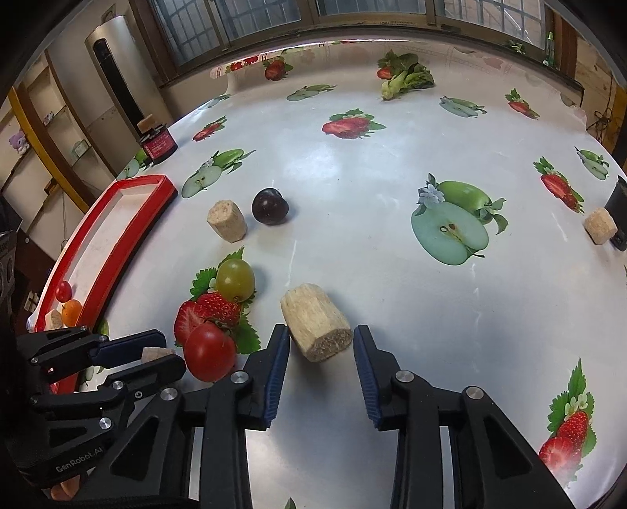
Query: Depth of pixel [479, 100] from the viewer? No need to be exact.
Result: Roughly 27 cm.
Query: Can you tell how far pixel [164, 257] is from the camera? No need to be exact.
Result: Roughly 19 cm.
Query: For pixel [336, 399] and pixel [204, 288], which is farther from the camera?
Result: Pixel [204, 288].
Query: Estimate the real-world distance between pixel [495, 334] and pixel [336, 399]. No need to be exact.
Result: Roughly 10 cm.
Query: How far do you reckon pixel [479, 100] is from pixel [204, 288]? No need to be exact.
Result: Roughly 49 cm.
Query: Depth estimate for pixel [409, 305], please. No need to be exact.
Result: Roughly 13 cm.
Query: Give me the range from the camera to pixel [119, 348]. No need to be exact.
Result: Roughly 11 cm.
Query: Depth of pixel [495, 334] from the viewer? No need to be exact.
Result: Roughly 11 cm.
